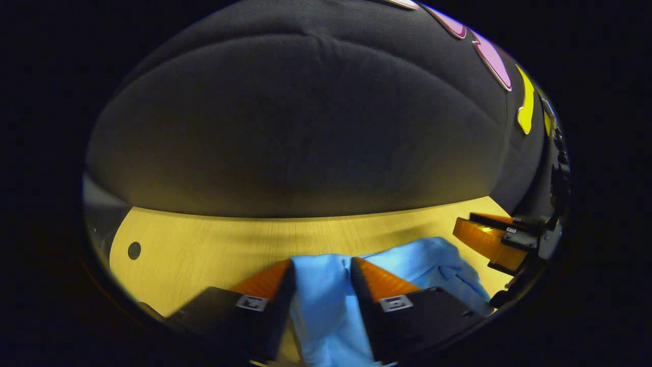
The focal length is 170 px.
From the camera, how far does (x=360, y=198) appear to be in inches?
8.75

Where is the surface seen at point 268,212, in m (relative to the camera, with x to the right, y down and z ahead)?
(-0.087, 0.042, 0.222)

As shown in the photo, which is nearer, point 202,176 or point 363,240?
point 202,176

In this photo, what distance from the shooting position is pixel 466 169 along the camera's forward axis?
21.0 centimetres

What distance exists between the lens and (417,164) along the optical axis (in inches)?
6.94

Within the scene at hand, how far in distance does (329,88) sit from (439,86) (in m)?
0.104

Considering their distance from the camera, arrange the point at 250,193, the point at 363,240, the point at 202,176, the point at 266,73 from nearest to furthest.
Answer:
1. the point at 266,73
2. the point at 202,176
3. the point at 250,193
4. the point at 363,240

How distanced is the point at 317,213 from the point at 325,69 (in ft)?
0.687

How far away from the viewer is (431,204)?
30.2 centimetres

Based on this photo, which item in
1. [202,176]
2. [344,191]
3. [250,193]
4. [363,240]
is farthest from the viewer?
[363,240]

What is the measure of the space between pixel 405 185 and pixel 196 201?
299 millimetres

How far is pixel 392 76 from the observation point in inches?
3.49

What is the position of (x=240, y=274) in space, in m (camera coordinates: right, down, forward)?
(-0.109, 0.121, 0.153)

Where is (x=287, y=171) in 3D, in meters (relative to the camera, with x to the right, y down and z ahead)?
(-0.042, -0.017, 0.158)

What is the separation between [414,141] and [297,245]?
0.663 feet

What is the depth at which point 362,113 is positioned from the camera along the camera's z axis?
0.372ft

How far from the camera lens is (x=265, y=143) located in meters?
0.125

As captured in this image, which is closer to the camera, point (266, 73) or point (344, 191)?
point (266, 73)

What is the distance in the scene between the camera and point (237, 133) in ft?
0.366

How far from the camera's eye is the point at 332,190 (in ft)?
0.646

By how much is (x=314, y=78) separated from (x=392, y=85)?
0.059m

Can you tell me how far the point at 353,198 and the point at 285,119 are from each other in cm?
14.6

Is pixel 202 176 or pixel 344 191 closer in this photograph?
pixel 202 176
